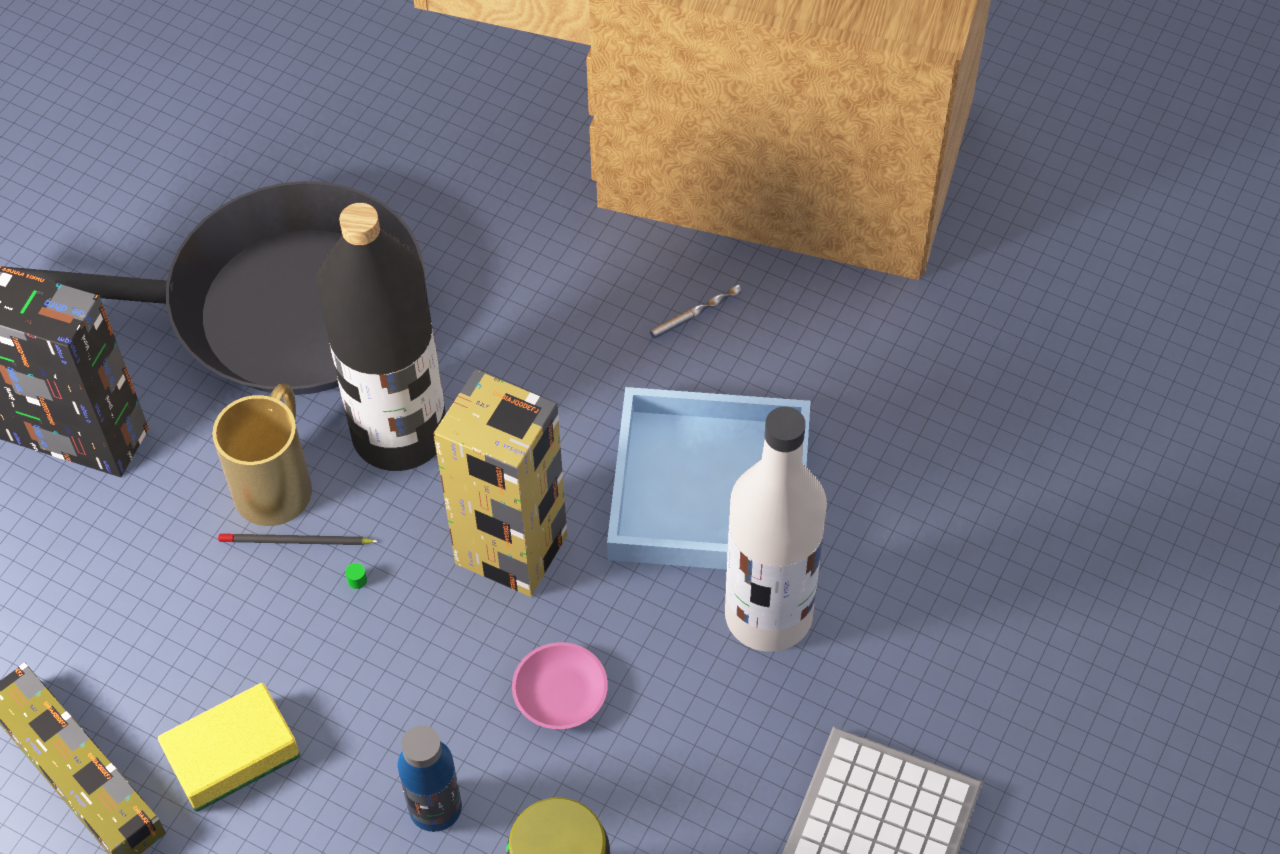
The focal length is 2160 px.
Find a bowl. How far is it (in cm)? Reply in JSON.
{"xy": [559, 685], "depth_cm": 182.0}
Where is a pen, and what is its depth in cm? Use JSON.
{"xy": [294, 539], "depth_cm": 189.5}
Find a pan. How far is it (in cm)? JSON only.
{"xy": [253, 284], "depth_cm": 205.0}
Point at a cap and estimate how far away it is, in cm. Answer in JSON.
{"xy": [356, 576], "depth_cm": 186.3}
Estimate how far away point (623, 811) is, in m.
1.76
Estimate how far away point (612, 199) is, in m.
2.08
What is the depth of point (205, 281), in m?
2.04
